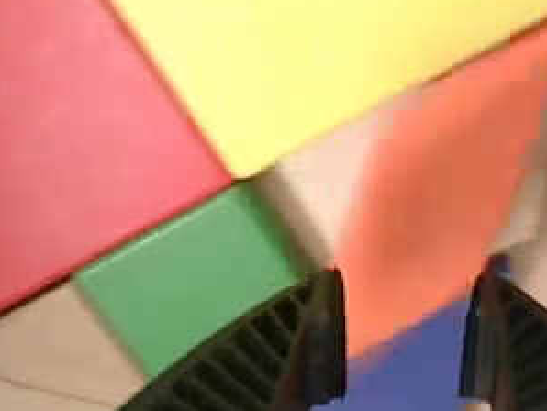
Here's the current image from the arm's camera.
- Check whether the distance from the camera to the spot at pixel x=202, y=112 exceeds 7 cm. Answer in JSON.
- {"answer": true}
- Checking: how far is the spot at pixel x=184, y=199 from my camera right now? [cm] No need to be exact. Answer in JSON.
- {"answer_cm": 15}
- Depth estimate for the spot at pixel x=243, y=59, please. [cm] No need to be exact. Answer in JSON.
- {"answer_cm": 14}
